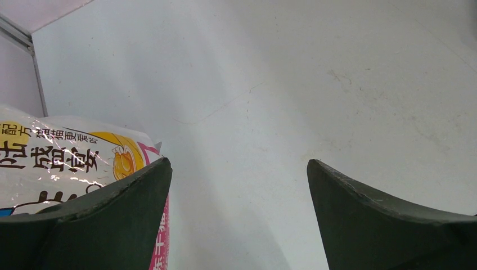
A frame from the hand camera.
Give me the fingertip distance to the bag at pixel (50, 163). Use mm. 187
